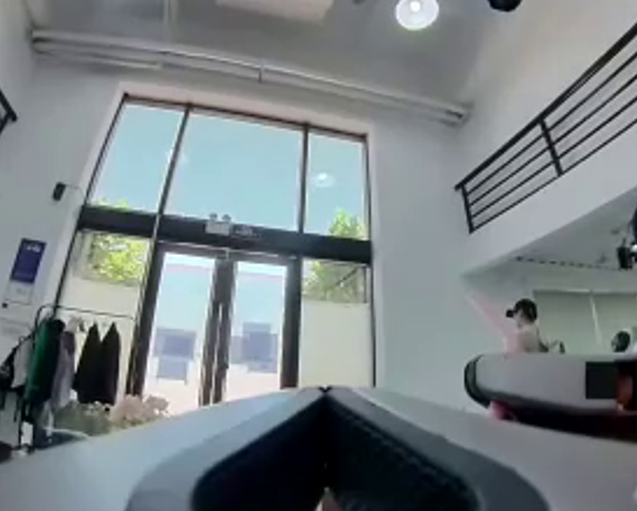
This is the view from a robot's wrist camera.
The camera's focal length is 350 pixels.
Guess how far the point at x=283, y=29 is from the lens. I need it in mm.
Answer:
4432 millimetres
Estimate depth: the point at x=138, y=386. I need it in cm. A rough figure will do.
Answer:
318 centimetres
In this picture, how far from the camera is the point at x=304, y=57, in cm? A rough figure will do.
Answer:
457 centimetres
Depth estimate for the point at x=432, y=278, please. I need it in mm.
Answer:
4184 millimetres
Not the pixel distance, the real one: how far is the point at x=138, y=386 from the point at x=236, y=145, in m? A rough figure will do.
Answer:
3.05 metres
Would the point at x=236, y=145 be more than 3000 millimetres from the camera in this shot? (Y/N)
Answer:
Y
